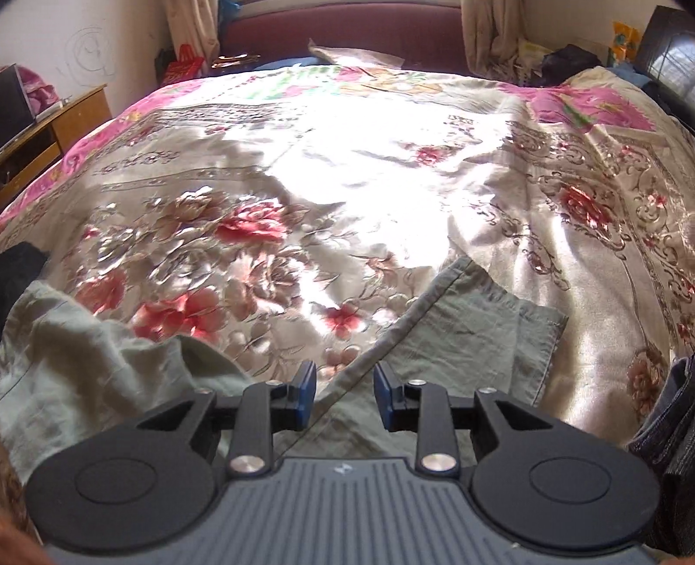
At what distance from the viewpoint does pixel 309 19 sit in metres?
1.545

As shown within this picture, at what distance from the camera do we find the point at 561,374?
0.755 ft

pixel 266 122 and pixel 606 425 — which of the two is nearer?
pixel 606 425

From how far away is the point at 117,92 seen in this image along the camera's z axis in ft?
5.084

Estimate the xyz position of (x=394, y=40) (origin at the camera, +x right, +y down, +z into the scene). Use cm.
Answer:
(28.6, -144.5, 153.3)

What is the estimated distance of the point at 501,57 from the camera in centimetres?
140.9

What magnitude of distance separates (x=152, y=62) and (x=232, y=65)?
910 millimetres

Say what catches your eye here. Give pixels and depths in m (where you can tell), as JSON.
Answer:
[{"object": "pant leg", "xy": [461, 331], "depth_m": 0.261}, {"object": "wooden side table", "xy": [50, 124]}, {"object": "pants", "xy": [84, 360], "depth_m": 0.211}]

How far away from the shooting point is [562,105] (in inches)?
22.07

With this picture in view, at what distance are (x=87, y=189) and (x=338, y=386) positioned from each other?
60.7 centimetres

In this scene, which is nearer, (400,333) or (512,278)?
(400,333)

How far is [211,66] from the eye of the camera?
62.10 inches

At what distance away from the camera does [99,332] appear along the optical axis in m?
0.223

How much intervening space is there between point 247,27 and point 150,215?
2068 millimetres

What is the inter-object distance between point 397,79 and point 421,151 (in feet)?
1.598

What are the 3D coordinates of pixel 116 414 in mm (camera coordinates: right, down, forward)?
(-177, 100, 188)

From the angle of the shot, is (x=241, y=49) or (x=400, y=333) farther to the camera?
(x=241, y=49)

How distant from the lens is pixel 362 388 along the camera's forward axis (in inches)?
9.25
